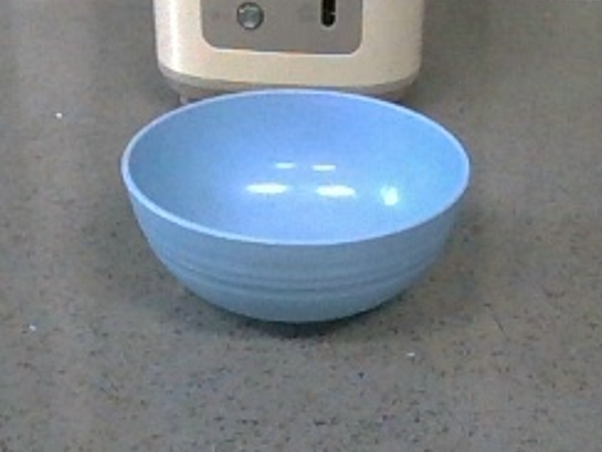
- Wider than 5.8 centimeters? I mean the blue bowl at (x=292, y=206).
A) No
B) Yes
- B)
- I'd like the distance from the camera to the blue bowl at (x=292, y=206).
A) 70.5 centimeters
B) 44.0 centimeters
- B)
